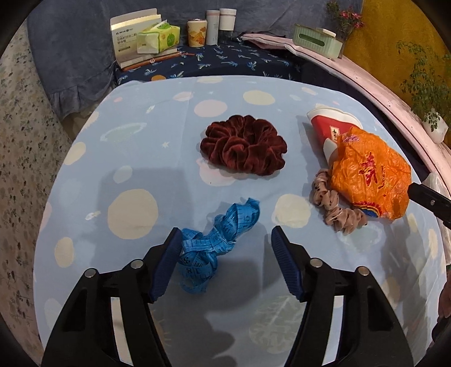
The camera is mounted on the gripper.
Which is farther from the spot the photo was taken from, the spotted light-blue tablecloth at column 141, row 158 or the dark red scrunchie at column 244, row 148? The farther one is the spotted light-blue tablecloth.
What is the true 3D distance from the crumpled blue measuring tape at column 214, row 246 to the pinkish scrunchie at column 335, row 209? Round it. Looks like 11 cm.
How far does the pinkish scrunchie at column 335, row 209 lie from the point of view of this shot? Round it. About 13 cm from the camera.
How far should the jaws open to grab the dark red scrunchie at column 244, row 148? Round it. Somewhere near 8 cm.
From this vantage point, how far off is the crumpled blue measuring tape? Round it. Maybe 11 cm.
